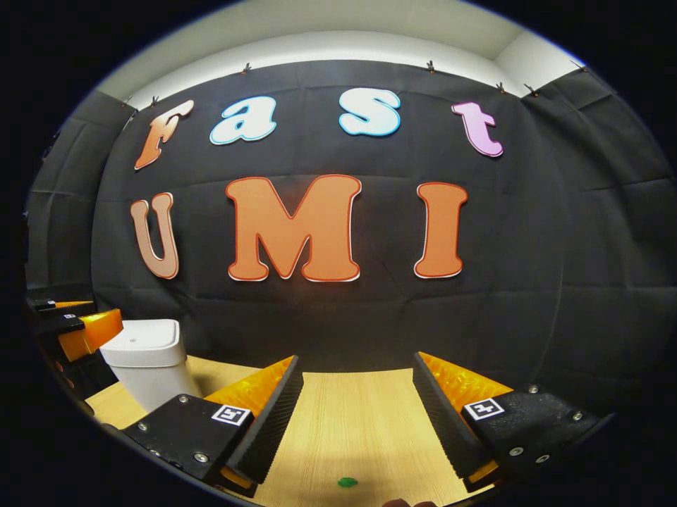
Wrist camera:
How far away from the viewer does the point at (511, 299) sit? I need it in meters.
Somewhere near 0.595 m.
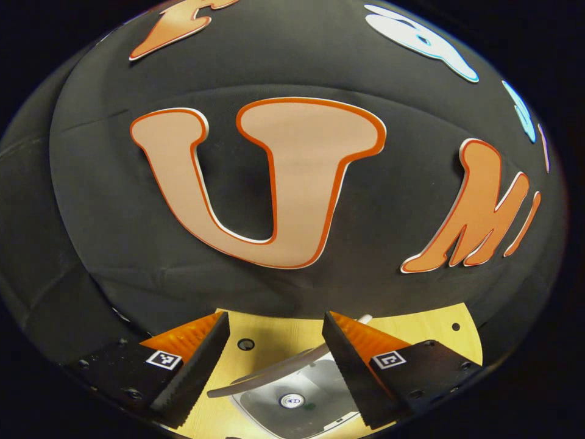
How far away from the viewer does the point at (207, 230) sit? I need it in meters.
Somewhere near 0.299 m.
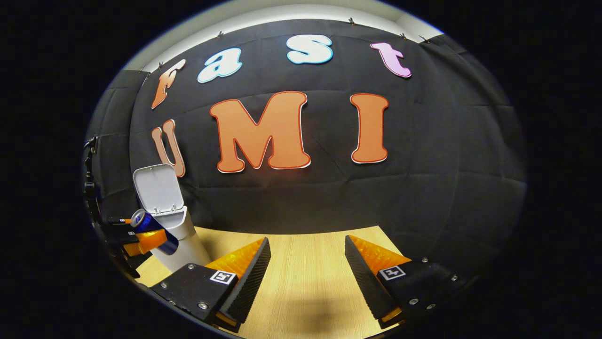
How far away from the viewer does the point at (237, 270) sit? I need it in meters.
Somewhere near 0.079 m.
